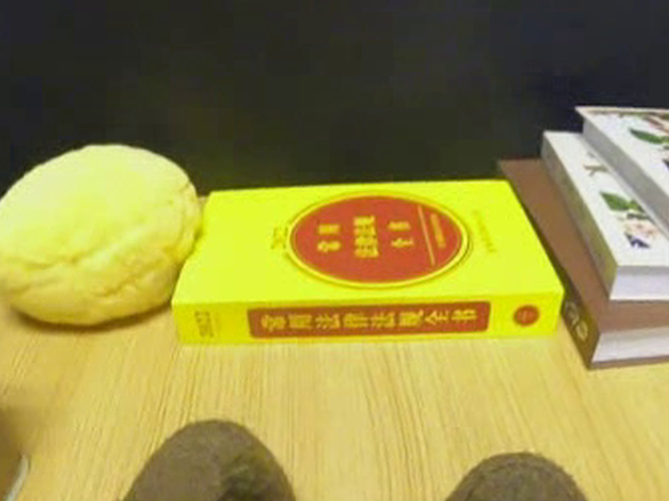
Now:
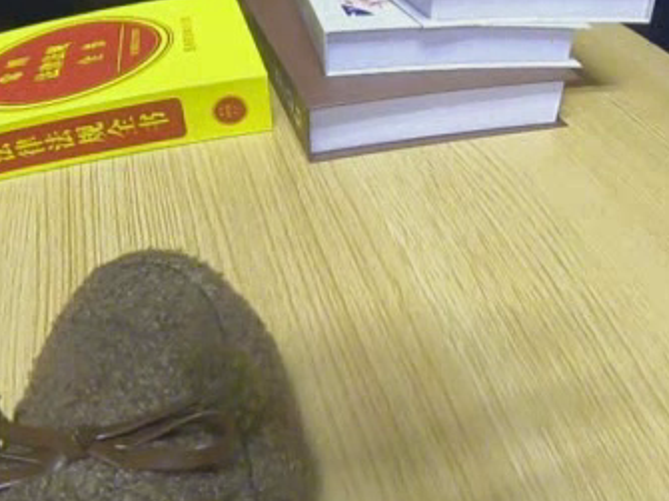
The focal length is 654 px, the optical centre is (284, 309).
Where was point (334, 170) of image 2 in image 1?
[606, 379]
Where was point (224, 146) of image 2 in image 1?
[516, 344]
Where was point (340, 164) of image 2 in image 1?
[611, 374]
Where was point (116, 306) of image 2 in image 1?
[516, 496]
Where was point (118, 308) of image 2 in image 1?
[517, 498]
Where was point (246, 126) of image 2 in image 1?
[535, 329]
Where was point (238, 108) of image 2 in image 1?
[532, 314]
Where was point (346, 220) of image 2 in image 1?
[618, 424]
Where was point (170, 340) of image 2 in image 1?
out of view
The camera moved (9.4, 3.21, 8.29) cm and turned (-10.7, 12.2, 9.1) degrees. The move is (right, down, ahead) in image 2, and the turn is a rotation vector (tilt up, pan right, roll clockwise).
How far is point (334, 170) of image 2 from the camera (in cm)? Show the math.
Match in image 1: (606, 379)
Lens distortion: too large to triangulate
Depth by eye ≈ 33.3 cm
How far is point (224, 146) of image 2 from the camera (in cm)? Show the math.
Match in image 1: (516, 344)
Lens distortion: too large to triangulate
Depth by eye ≈ 35.7 cm
